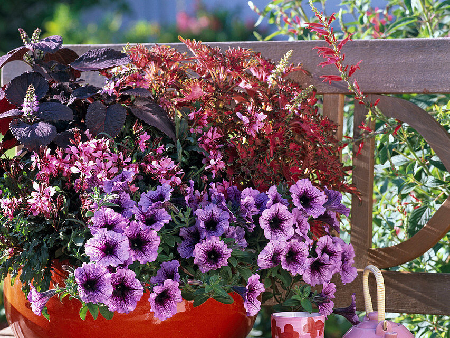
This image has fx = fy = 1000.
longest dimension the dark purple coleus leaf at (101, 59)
0.10 meters
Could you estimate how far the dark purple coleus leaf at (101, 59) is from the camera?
1.63 meters
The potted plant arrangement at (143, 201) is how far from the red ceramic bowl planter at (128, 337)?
0.22 meters
